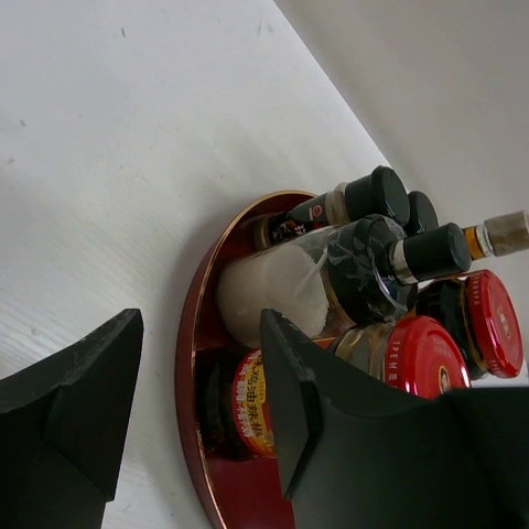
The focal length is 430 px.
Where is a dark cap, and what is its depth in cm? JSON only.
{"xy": [377, 193], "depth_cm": 25.6}
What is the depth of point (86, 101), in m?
0.257
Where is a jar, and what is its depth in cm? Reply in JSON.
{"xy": [333, 280], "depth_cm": 21.8}
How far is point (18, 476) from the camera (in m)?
0.061
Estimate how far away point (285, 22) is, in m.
0.463
